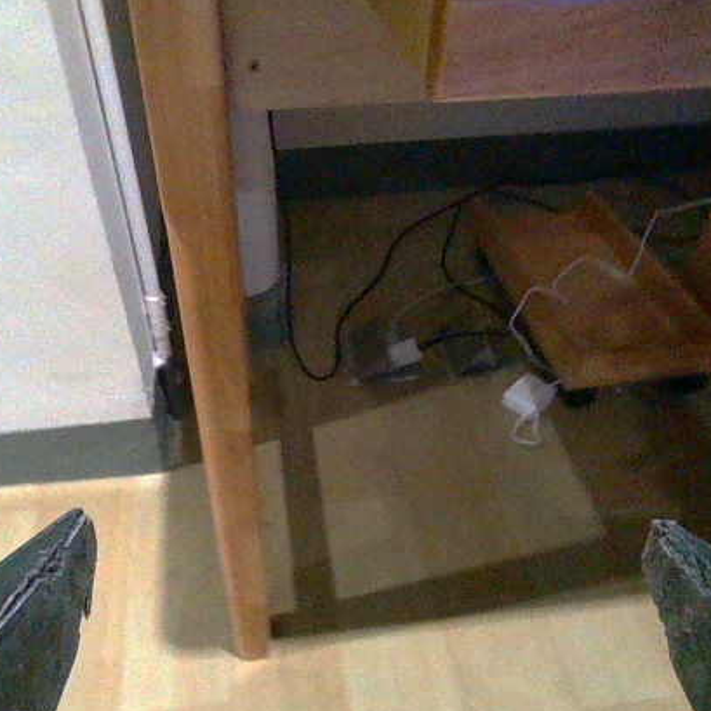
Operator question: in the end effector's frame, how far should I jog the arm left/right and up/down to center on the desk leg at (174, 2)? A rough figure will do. It's 0.07 m to the left and 0.07 m up.
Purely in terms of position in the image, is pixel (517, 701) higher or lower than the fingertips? In the image, pixel (517, 701) appears lower than the fingertips.
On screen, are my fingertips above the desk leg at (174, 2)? No.
